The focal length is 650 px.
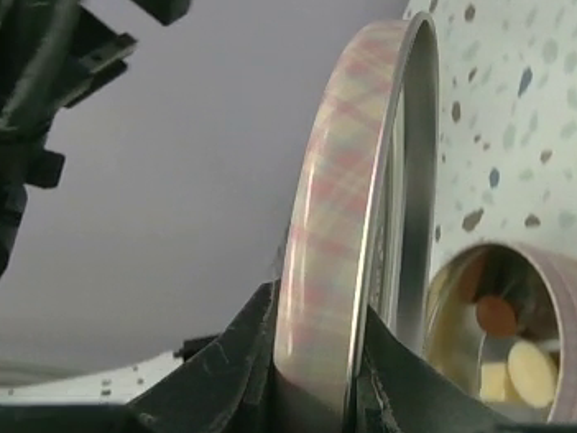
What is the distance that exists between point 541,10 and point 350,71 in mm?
411

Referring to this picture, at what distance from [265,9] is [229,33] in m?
0.048

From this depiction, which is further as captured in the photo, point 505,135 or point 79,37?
point 505,135

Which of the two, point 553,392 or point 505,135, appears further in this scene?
point 505,135

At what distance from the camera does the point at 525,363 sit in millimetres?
363

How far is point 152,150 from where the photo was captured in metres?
0.766

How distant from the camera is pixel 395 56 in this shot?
0.386 feet

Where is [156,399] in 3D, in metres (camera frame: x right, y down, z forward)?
(-0.017, 0.023, 0.083)

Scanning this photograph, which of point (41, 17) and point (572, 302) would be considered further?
point (572, 302)

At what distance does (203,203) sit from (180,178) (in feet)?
0.145

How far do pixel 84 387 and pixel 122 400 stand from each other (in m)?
0.052

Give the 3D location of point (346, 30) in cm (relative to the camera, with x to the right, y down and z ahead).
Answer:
(6.6, -21.3, 74.0)

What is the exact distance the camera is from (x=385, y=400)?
0.080 meters

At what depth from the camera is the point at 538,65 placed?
456 mm

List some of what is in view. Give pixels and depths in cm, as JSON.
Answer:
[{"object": "lid", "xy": [327, 163], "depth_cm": 10.3}]

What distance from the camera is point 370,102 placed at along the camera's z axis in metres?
0.108

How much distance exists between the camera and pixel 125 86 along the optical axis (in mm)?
722

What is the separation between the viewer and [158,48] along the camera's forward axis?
71.1 cm
